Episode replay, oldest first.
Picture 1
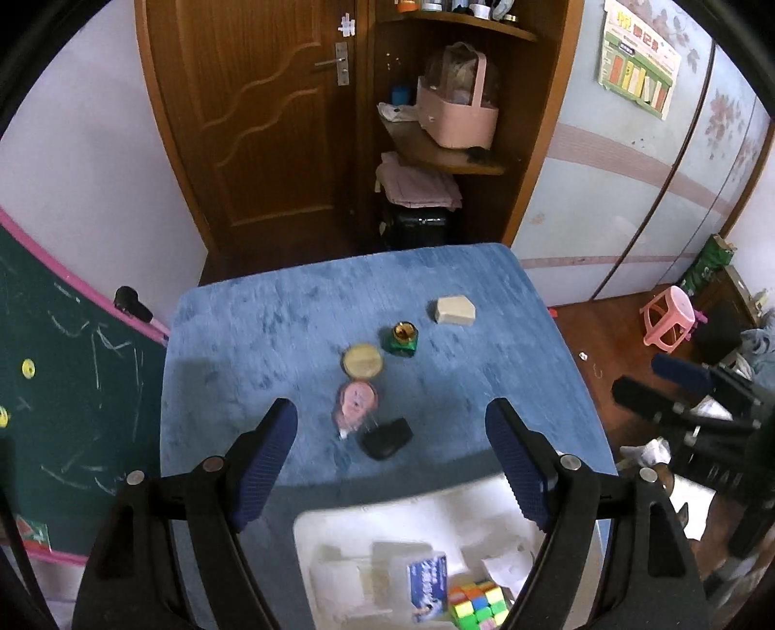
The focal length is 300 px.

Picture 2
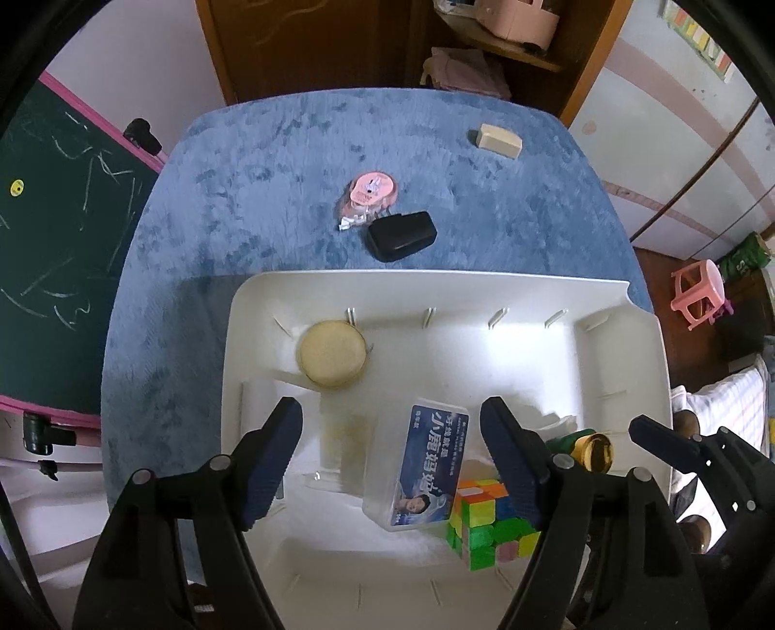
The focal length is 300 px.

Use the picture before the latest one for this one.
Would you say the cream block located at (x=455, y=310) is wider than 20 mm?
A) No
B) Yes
B
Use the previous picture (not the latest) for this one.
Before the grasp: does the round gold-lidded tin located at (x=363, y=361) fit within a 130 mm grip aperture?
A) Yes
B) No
A
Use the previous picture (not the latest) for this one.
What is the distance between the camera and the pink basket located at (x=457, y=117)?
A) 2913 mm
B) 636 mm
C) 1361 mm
B
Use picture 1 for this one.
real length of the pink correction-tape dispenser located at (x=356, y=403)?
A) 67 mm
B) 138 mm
A
